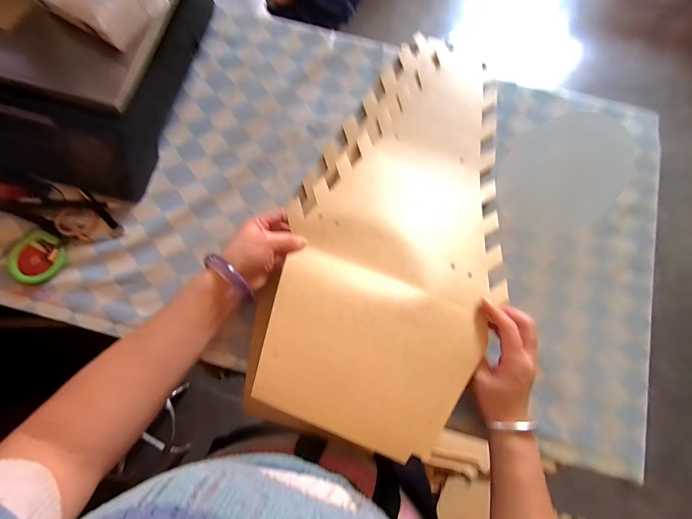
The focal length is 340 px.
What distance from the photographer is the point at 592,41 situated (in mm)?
1824

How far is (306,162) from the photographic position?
0.491 metres

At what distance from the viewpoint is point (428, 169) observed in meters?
0.479

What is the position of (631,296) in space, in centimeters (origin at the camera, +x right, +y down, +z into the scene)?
(38.5, 5.0, 45.8)

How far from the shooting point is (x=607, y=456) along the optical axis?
0.412 metres

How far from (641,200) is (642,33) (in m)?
2.022

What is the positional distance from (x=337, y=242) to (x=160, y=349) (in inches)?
8.53

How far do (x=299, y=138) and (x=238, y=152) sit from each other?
0.091 metres

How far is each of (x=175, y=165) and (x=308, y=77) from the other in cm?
24.0

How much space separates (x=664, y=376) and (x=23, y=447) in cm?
190.4

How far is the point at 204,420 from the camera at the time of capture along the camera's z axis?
116.3cm

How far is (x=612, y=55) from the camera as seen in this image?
175.5 centimetres

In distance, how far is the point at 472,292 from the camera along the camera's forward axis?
399 millimetres

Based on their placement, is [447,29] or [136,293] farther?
[447,29]

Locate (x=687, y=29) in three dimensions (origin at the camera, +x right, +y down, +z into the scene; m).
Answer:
(1.682, -1.132, 1.673)

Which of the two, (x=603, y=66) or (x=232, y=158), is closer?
(x=232, y=158)

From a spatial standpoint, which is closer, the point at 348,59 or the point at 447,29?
the point at 348,59

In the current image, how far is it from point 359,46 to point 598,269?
490 mm

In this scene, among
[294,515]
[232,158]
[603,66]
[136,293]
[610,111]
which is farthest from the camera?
[603,66]

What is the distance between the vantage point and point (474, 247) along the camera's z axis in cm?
43.1

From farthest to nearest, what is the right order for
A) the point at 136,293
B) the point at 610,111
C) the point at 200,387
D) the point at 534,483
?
the point at 200,387 > the point at 610,111 > the point at 136,293 > the point at 534,483

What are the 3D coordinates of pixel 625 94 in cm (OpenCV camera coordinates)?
(142.4, -83.8, 172.7)

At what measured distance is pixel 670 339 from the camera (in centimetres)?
150.1
